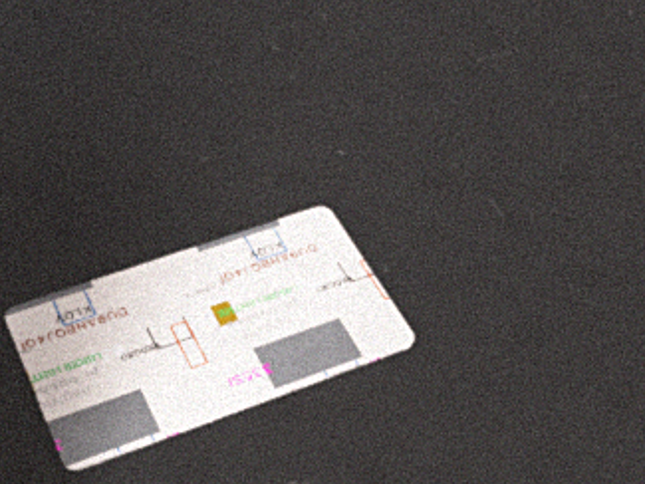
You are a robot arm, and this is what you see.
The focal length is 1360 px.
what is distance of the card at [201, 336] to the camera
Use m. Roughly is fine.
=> Approximately 0.33 m.
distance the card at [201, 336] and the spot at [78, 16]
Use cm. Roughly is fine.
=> My estimate is 14 cm.
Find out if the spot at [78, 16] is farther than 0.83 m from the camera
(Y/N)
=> N.
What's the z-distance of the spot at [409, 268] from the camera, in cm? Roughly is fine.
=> Depth: 34 cm.
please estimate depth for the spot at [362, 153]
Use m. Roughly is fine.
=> Depth: 0.37 m.
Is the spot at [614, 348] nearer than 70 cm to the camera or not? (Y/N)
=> Y.
